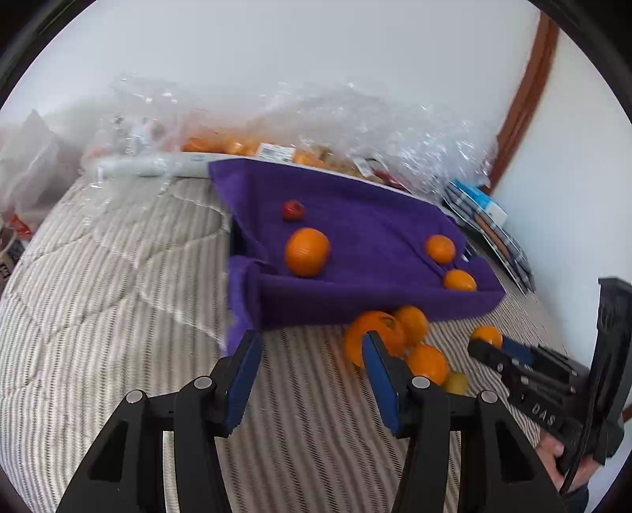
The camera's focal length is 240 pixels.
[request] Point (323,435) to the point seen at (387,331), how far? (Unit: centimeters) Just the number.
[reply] 7.7
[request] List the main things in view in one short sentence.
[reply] There are oranges, a small red fruit, a purple cloth, clear plastic bags, a striped padded surface and black gripper parts.
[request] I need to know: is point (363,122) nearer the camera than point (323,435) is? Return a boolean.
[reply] false
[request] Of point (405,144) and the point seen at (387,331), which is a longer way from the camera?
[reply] point (405,144)
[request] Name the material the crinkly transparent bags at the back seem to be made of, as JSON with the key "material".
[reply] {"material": "plastic"}
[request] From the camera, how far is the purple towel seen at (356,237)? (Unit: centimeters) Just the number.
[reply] 27.2
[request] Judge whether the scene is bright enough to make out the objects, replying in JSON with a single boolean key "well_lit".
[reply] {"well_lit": true}
